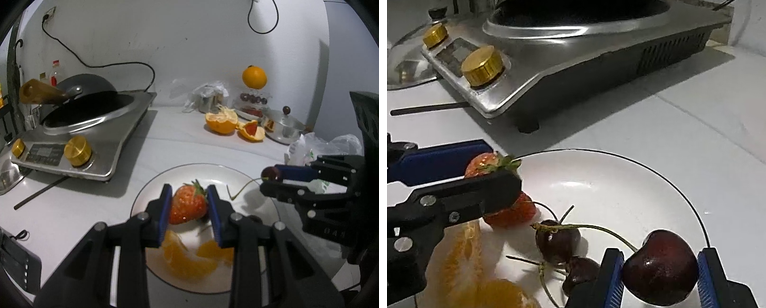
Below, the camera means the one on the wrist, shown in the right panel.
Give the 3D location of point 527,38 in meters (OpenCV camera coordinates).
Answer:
(-0.062, -0.132, 0.350)

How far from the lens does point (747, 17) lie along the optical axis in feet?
1.607

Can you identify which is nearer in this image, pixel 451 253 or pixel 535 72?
pixel 451 253

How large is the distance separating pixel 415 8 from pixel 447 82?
2.687 ft

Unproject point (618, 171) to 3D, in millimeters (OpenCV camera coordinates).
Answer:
(31, 13, 234)

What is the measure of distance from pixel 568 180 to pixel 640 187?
0.058 metres

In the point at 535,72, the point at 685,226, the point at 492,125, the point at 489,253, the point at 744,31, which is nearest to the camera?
the point at 685,226

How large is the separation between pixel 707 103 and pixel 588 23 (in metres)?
0.173

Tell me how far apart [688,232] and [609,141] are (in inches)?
5.97

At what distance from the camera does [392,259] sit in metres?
0.086

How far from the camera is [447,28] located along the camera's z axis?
1.549ft

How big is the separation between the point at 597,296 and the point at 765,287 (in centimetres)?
14.8

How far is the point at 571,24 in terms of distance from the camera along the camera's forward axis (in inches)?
13.41

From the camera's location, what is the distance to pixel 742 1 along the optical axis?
48.2 centimetres

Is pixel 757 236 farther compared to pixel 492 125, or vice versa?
pixel 492 125

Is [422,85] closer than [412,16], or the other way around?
[422,85]

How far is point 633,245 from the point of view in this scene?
203 millimetres

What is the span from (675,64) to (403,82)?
0.508m

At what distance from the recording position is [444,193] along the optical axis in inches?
5.05

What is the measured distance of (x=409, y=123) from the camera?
401 mm

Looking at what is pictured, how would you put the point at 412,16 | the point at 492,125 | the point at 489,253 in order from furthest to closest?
the point at 412,16 > the point at 492,125 > the point at 489,253

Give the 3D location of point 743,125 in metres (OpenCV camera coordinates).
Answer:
(0.186, -0.035, 0.320)

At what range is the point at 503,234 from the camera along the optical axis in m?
0.225
